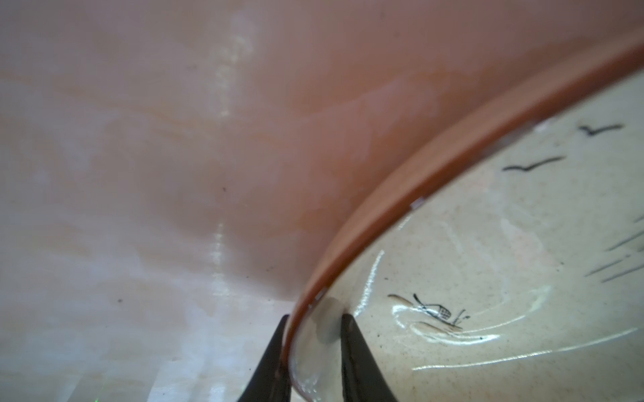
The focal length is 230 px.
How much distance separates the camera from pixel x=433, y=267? 0.085 metres
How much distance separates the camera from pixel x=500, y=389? 0.140 metres
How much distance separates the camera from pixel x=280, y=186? 0.070 metres
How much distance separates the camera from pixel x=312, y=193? 0.073 metres
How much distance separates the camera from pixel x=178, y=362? 0.127 metres
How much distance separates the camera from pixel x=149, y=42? 0.048 metres
